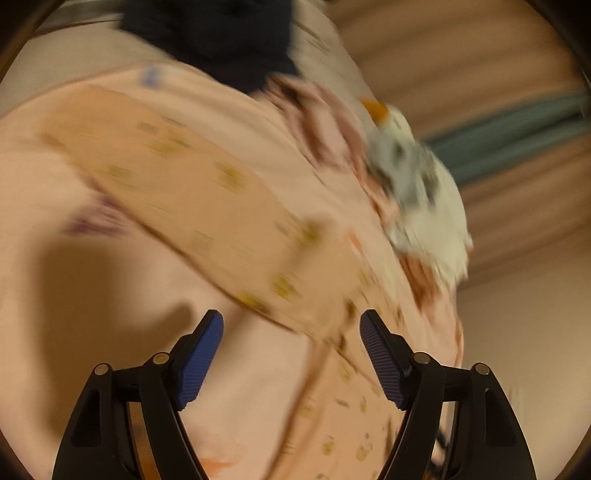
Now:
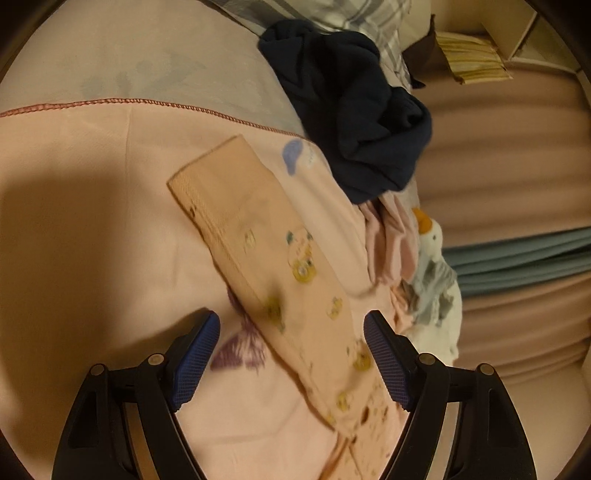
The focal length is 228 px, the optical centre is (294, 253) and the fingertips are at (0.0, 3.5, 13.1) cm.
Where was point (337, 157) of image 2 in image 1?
[205, 60]
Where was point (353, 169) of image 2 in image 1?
[229, 65]
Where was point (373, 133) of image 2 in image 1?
[227, 24]
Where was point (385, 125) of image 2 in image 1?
[234, 15]
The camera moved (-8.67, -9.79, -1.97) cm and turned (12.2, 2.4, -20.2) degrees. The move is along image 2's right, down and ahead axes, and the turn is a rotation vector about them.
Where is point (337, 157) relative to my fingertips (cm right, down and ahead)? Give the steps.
Same point in image 1: (205, 60)
Lens distortion: too large to triangulate
Depth ≈ 25.1 cm
Right of the camera ≈ 5.1 cm
Down from the camera ≈ -11.4 cm
From the fingertips = (right, down, depth) − fingertips = (5.1, -11.4, 25.1) − (0.0, 3.5, 13.1) = (5.1, -14.9, 12.0) cm
Would closing now pinch that exact spot? no
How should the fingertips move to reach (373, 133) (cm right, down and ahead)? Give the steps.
Same point in image 1: (227, 24)
Lens distortion: too large to triangulate
Depth ≈ 21.3 cm
Right of the camera ≈ 8.6 cm
Down from the camera ≈ -13.0 cm
From the fingertips = (right, down, depth) − fingertips = (8.6, -13.0, 21.3) − (0.0, 3.5, 13.1) = (8.6, -16.5, 8.2) cm
Would closing now pinch that exact spot? no
